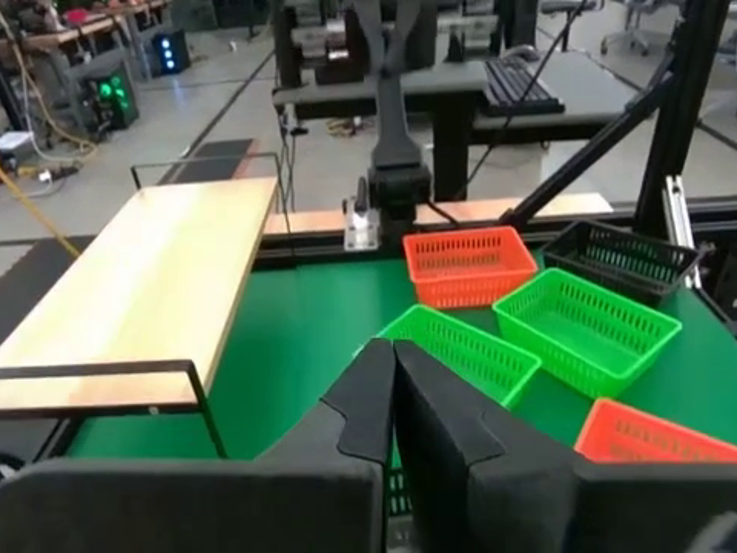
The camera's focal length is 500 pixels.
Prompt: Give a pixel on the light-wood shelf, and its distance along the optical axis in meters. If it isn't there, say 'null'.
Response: (148, 292), 0.466 m

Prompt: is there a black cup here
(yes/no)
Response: No

